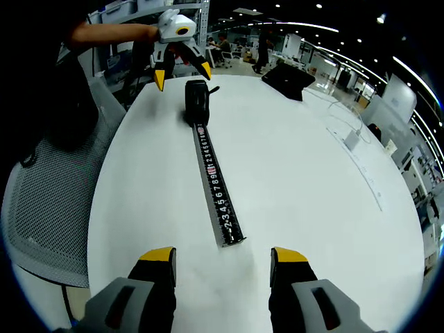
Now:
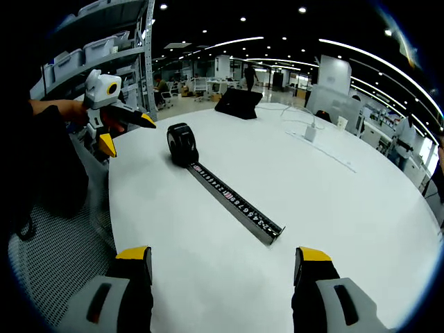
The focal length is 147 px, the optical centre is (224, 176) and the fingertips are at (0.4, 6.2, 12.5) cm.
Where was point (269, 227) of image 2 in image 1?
[231, 227]
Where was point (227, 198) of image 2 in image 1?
[208, 172]
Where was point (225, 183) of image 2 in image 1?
[215, 155]
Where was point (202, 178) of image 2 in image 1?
[198, 142]
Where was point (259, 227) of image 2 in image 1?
[219, 221]
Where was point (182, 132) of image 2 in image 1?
[196, 90]
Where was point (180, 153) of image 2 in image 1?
[190, 110]
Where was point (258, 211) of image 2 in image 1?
[230, 202]
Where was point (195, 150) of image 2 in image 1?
[206, 111]
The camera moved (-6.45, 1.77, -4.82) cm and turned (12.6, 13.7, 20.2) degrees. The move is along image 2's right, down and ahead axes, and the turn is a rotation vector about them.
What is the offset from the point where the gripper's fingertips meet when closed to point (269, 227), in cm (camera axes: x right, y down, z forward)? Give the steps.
In image 1: (231, 227)
Lens distortion: small
With the camera's turn undone = (231, 227) rotated by (-12.6, -13.7, -20.2) degrees = (220, 267)
Shift in x = 220 - 269 = -49 px
Pixels from centre = 220 - 224 = -4 px
Depth = (focal length × move right - pixels from centre × move ahead) / shift = (147 × (-6.45) - (-4) × (-4.82)) / (-49) = (-948.15 - 19.28) / (-49) = -967.43 / (-49) = 19.7 cm
Right of the camera ≈ 6.6 cm
Down from the camera ≈ 7.4 cm
Offset = (right, down, depth) - fingertips = (6.6, 7.4, 19.7) - (0.4, 6.2, 12.5) = (6.2, 1.2, 7.2) cm
Between the fingers? no
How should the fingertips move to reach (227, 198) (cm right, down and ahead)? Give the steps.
In image 1: (208, 172)
Lens distortion: small
With the camera's turn undone = (208, 172) rotated by (-12.6, -13.7, -20.2) degrees = (176, 218)
Shift in x = 176 - 227 = -51 px
Pixels from centre = 176 - 224 = -48 px
Depth = (focal length × move right - pixels from centre × move ahead) / shift = (147 × (-6.45) - (-48) × (-4.82)) / (-51) = (-948.15 - 231.36) / (-51) = -1179.51 / (-51) = 23.1 cm
Right of the camera = (x - centre x) × depth / focal length = (227 - 224) × 23.1 / 147 = 0.5 cm
Down from the camera = (y - centre y) × depth / focal length = (198 - 176) × 23.1 / 147 = 3.5 cm
Offset = (right, down, depth) - fingertips = (0.5, 3.5, 23.1) - (0.4, 6.2, 12.5) = (0.1, -2.7, 10.6) cm
Between the fingers? no
